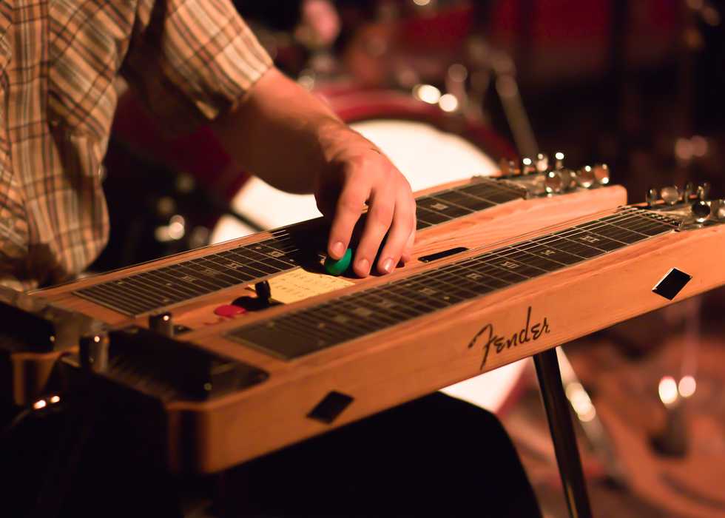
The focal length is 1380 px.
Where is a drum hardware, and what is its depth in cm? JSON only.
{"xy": [589, 419], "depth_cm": 211.6}
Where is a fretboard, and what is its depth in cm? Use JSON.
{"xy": [445, 286], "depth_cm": 129.7}
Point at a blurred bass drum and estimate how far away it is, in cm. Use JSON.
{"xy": [420, 164], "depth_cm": 214.4}
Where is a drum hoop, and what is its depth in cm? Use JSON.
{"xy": [413, 112], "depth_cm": 209.8}
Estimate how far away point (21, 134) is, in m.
1.50
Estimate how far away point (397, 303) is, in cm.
127.3
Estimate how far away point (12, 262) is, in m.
1.48
